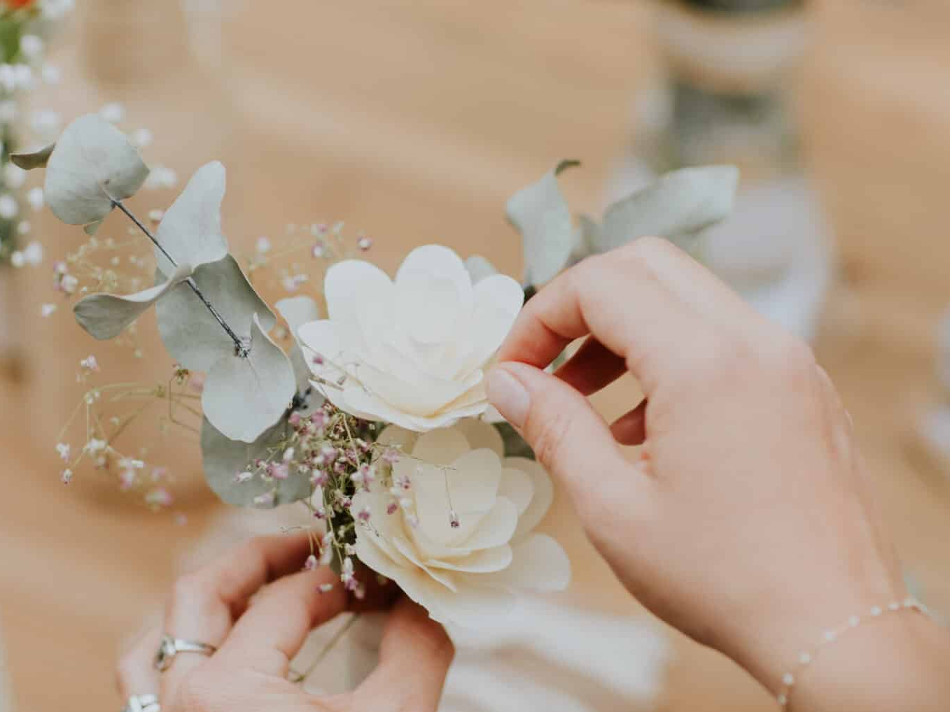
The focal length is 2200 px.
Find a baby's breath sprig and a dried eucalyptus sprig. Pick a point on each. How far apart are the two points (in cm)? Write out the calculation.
Baby's breath sprig: pixel (117, 420), depth ~ 70.5 cm
Dried eucalyptus sprig: pixel (180, 275), depth ~ 66.8 cm
Gap in the image plane ~ 5.1 cm
Depth gap = 70.5 - 66.8 = 3.7 cm
Total distance = sqrt(gap in the image plane**2 + depth gap**2) = sqrt(5.1**2 + 3.7**2) = 6.3 cm
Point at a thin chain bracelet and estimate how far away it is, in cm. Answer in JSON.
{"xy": [810, 658], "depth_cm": 67.6}
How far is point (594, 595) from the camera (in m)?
1.04
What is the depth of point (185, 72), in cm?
95.4
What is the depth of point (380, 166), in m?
1.22
